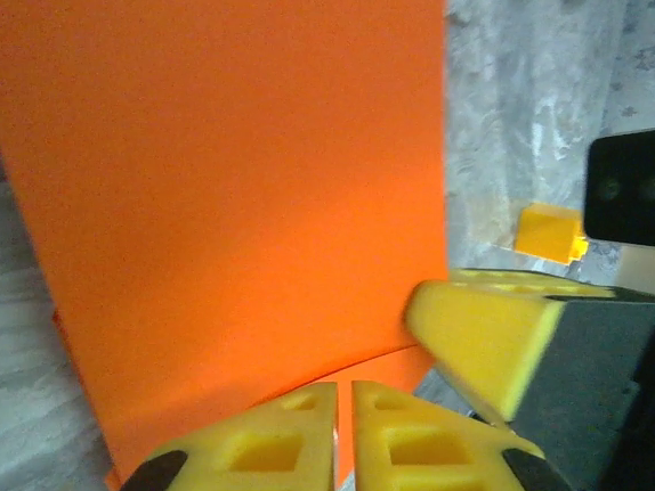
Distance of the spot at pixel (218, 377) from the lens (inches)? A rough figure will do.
4 in
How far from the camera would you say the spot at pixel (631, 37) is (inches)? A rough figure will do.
19 in
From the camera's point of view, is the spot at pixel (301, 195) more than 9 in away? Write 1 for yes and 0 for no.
0
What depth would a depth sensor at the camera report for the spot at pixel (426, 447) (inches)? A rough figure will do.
3 in
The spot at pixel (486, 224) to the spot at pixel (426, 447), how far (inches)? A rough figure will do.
9 in
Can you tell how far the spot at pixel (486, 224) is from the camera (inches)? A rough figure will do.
11 in
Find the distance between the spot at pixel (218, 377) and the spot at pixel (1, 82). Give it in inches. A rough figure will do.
3 in
